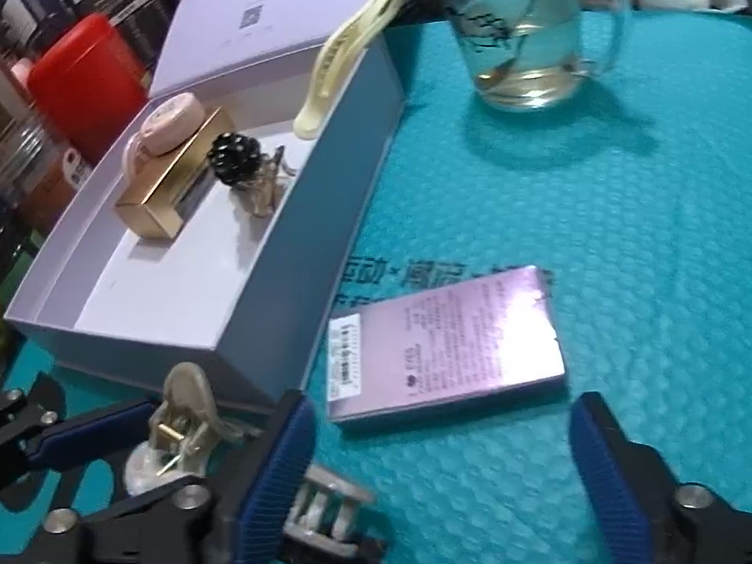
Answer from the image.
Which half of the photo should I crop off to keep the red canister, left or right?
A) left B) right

B)

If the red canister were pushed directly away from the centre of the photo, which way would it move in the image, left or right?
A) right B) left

B)

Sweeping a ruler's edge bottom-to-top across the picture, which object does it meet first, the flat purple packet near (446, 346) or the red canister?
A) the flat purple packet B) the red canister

A)

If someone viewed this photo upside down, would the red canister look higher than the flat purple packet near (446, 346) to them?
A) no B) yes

A)

